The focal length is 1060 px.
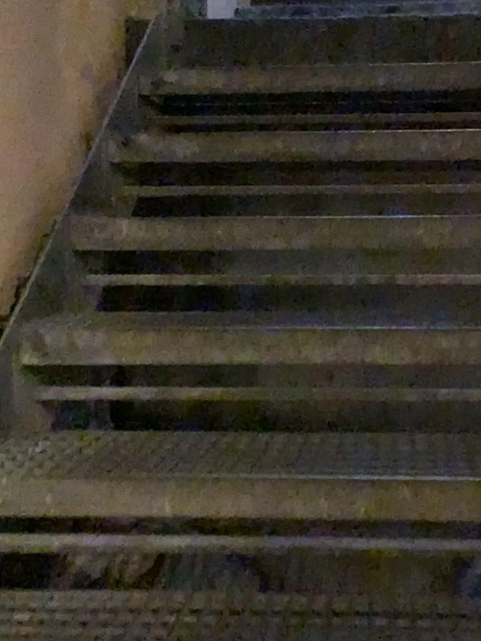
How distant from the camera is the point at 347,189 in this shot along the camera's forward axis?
2.14 metres

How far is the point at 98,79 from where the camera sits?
8.38 ft

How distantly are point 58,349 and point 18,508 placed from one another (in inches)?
13.9

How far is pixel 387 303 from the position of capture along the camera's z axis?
191 cm

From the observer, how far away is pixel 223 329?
1.75 m

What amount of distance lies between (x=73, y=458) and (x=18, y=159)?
26.2 inches

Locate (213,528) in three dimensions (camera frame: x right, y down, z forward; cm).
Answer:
(-4, 29, 145)

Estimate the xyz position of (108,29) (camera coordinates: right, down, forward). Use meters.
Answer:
(-0.32, -0.72, 2.69)

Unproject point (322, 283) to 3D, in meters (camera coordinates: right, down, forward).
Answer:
(0.15, -0.07, 1.94)

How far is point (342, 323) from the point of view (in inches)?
70.6

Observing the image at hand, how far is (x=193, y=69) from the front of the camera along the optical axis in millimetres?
2810

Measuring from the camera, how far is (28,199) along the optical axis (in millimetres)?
2012

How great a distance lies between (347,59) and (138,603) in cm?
182

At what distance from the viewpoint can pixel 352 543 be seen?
4.69 feet

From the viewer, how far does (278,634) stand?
1.36m
